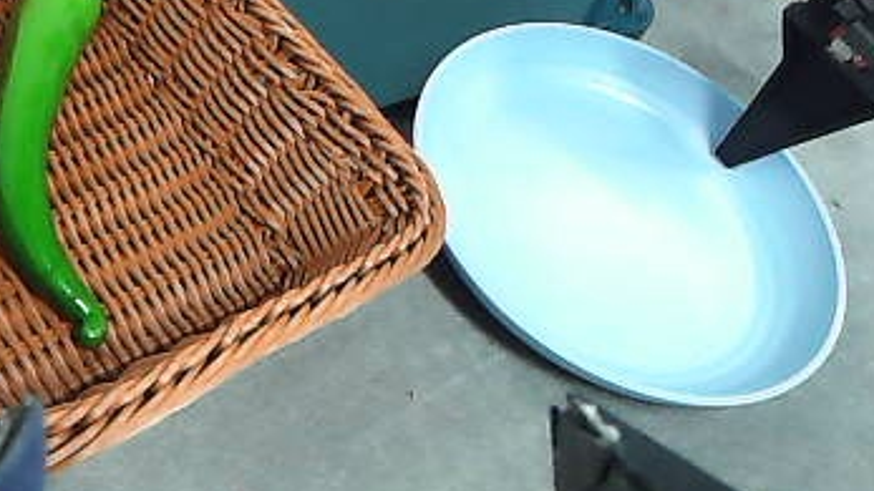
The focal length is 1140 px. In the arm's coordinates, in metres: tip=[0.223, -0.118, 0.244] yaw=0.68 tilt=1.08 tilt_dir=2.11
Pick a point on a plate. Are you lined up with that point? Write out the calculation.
Plate: pixel (610, 230)
Spot straight below the gripper: below the image
Gap right in the image ≈ 0.200 m
Gap up in the image ≈ 0.254 m
Image right, in the arm's axes = (cos(yaw), sin(yaw)) = (cos(0.68), sin(0.68)) = (0.778, 0.629)
Image up, in the arm's axes = (-sin(yaw), cos(yaw)) = (-0.629, 0.778)
Move = gap right × image right + gap up × image up = 0.200 × (0.778, 0.629) + 0.254 × (-0.629, 0.778) = (-0.004, 0.323) m
New position = tip + move = (0.223, -0.118) + (-0.004, 0.323) = (0.219, 0.205) m
Length of the move = √((-0.004)² + 0.323²) = 0.323 m
Lined up (within 0.02 m)? 0.323 ≥ 0.02, so no
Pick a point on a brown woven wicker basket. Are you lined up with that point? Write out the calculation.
Brown woven wicker basket: pixel (260, 182)
Spot straight below the gripper: below the image
Gap right in the image ≈ 0.037 m
Gap up in the image ≈ 0.225 m
Image right, in the arm's axes = (cos(yaw), sin(yaw)) = (cos(0.68), sin(0.68)) = (0.778, 0.629)
Image up, in the arm's axes = (-sin(yaw), cos(yaw)) = (-0.629, 0.778)
Move = gap right × image right + gap up × image up = 0.037 × (0.778, 0.629) + 0.225 × (-0.629, 0.778) = (-0.113, 0.198) m
New position = tip + move = (0.223, -0.118) + (-0.113, 0.198) = (0.110, 0.080) m
Length of the move = √((-0.113)² + 0.198²) = 0.228 m
Lined up (within 0.02 m)? 0.228 ≥ 0.02, so no
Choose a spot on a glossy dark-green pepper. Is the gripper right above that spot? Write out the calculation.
Glossy dark-green pepper: pixel (36, 142)
Spot straight below the gripper: below the image
Gap right in the image ≈ -0.048 m
Gap up in the image ≈ 0.212 m
Image right, in the arm's axes = (cos(yaw), sin(yaw)) = (cos(0.68), sin(0.68)) = (0.778, 0.629)
Image up, in the arm's axes = (-sin(yaw), cos(yaw)) = (-0.629, 0.778)
Move = gap right × image right + gap up × image up = -0.048 × (0.778, 0.629) + 0.212 × (-0.629, 0.778) = (-0.171, 0.135) m
New position = tip + move = (0.223, -0.118) + (-0.171, 0.135) = (0.052, 0.017) m
Length of the move = √((-0.171)² + 0.135²) = 0.218 m
Lined up (within 0.02 m)? 0.218 ≥ 0.02, so no
